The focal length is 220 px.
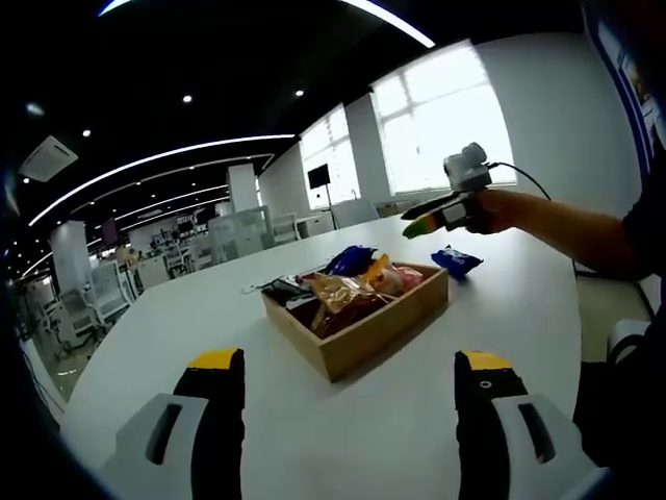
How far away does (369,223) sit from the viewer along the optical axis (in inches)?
50.32

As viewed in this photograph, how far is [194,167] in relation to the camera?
3.84 metres

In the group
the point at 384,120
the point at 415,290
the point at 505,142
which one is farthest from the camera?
the point at 384,120

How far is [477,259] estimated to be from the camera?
320 millimetres

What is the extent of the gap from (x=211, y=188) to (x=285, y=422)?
6.48 m

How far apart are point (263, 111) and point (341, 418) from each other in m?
4.16

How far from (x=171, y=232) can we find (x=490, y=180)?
262.28 inches

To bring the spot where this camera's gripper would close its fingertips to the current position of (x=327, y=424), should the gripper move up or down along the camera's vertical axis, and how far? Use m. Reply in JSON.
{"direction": "down", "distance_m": 0.086}

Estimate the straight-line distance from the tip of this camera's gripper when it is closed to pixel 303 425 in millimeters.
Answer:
96

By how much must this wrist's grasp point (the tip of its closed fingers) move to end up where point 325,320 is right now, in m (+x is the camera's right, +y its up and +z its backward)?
(-0.020, -0.021, -0.096)

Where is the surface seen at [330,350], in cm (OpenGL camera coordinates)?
(-1.4, -8.6, -17.7)

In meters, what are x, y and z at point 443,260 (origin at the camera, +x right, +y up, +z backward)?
(0.177, -0.017, -0.371)

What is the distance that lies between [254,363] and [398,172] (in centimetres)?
299.8

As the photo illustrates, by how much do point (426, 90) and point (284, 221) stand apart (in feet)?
9.04

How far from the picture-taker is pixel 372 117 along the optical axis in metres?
2.76

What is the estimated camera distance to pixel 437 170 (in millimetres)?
2363

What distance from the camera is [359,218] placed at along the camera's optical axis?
5.878ft

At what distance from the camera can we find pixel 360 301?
218 mm

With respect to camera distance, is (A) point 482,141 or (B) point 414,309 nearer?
(B) point 414,309

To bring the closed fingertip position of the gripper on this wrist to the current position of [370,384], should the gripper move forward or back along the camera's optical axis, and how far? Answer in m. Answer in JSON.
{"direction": "forward", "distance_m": 0.046}

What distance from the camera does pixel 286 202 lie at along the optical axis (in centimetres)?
543.0

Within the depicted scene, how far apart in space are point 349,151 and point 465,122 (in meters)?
2.02

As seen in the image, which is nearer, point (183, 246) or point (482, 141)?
point (482, 141)

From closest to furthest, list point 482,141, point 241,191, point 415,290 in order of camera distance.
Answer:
point 415,290
point 482,141
point 241,191

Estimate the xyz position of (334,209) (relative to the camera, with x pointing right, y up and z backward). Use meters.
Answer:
(-0.098, 0.338, -1.743)

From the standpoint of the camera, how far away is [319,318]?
237mm

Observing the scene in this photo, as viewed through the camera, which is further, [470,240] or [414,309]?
[470,240]
